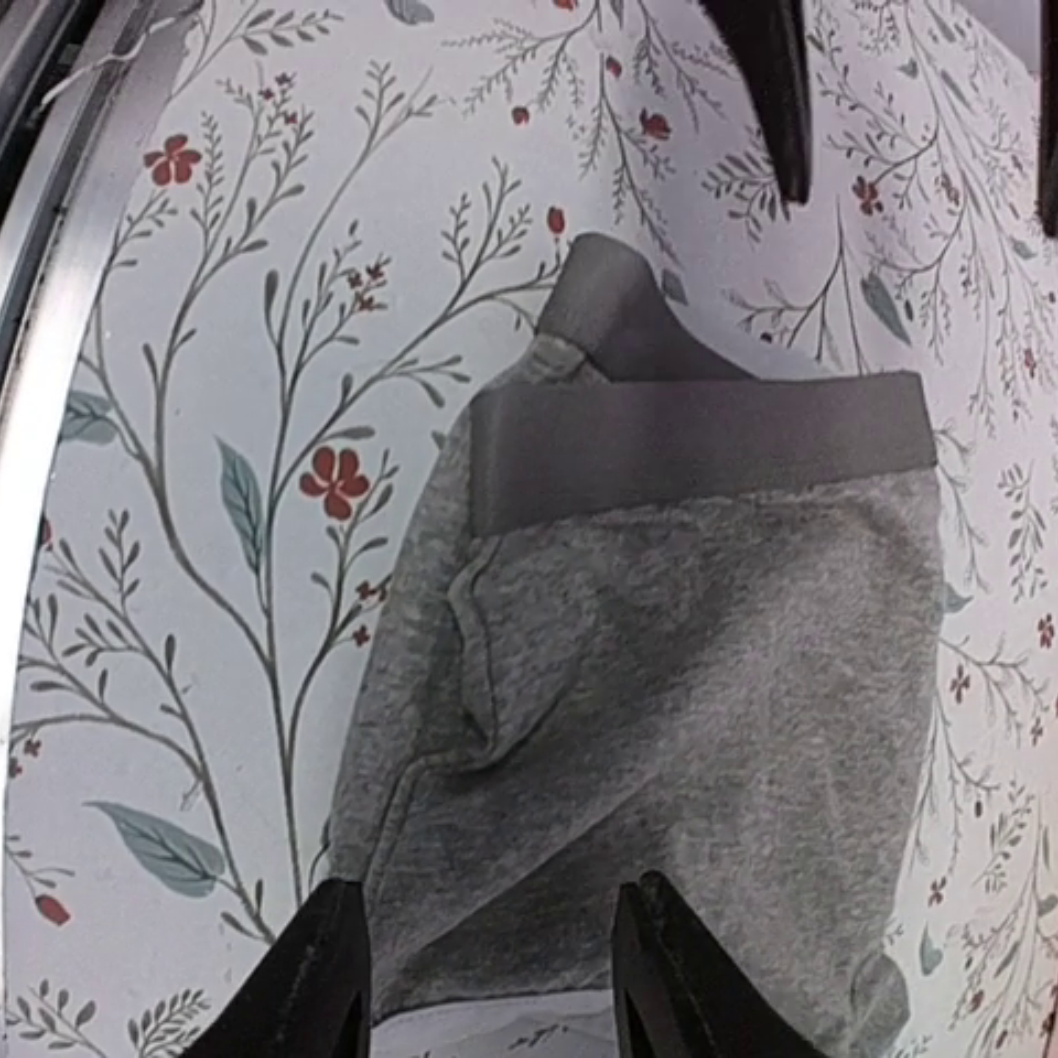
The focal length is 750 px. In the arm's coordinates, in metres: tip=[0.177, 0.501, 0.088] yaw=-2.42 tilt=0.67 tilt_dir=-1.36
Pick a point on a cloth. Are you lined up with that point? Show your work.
Cloth: pixel (651, 660)
Where the gripper would land if lowered vertically: (381, 807)
Error right in the image ≈ 0.069 m
Error up in the image ≈ 0.030 m
Image right, in the arm's axes = (cos(yaw), sin(yaw)) = (cos(-2.42), sin(-2.42)) = (-0.751, -0.661)
Image up, in the arm's axes = (-sin(yaw), cos(yaw)) = (0.661, -0.751)
Move = error right × image right + error up × image up = 0.069 × (-0.751, -0.661) + 0.030 × (0.661, -0.751) = (-0.032, -0.068) m
New position = tip + move = (0.177, 0.501) + (-0.032, -0.068) = (0.145, 0.433) m
Distance to move = √((-0.032)² + (-0.068)²) = 0.075 m
Lined up (within 0.02 m)? 0.075 ≥ 0.02, so no
